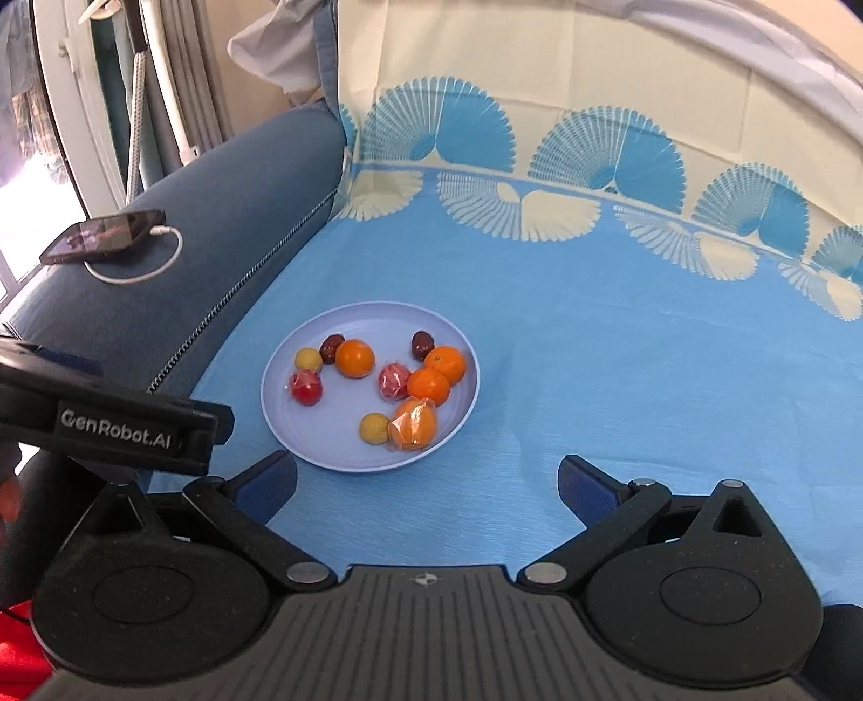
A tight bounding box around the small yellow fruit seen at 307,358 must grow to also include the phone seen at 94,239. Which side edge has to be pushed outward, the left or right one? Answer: left
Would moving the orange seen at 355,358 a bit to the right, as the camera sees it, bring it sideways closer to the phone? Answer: no
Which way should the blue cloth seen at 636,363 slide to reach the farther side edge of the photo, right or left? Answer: left
